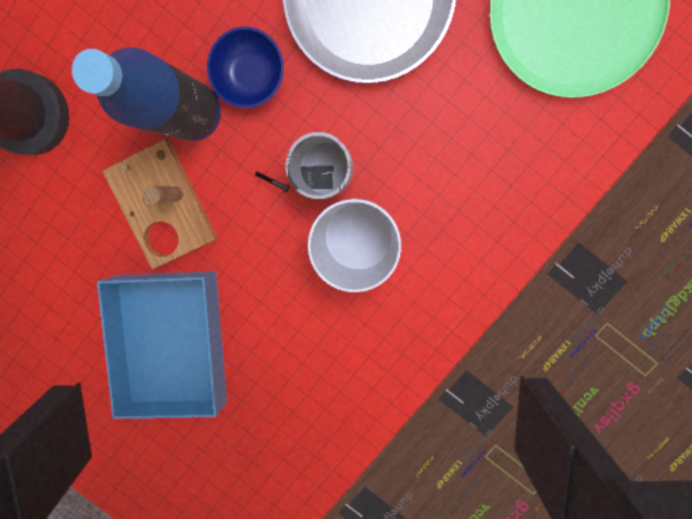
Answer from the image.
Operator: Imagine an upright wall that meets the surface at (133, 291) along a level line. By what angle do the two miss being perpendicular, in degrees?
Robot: approx. 0 degrees
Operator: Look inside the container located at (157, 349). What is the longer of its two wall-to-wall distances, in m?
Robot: approx. 0.150m
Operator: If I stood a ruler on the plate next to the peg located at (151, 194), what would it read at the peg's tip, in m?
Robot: approx. 0.059m
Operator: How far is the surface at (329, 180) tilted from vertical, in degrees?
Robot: approx. 90 degrees
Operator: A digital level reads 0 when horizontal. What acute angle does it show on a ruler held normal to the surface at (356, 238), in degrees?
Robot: approx. 90 degrees
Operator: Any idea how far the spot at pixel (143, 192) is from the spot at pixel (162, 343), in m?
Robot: approx. 0.189m
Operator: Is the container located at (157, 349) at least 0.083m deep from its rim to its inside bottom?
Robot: no
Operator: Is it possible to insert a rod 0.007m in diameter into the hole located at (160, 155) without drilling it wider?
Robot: yes
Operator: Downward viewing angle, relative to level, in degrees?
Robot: approx. 81 degrees
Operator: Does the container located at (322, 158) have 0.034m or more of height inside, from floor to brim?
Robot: yes
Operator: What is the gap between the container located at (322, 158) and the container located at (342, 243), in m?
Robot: approx. 0.008m
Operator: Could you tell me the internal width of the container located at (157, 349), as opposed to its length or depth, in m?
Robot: approx. 0.112m
